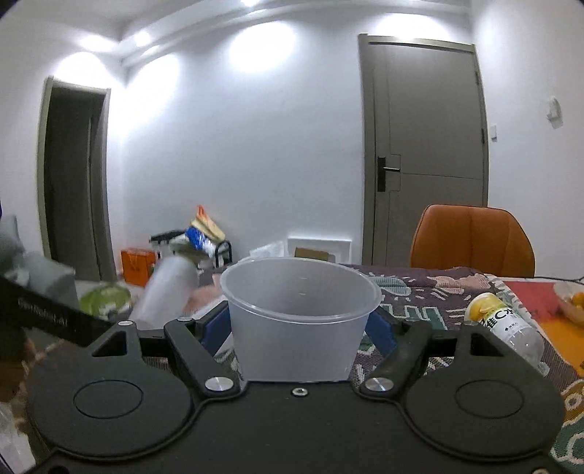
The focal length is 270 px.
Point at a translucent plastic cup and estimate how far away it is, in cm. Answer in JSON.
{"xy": [278, 340], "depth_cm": 10.5}
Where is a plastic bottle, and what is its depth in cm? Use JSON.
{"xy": [487, 310], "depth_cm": 27.7}
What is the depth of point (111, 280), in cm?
238.9
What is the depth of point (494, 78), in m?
1.15
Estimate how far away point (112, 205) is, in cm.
227.2
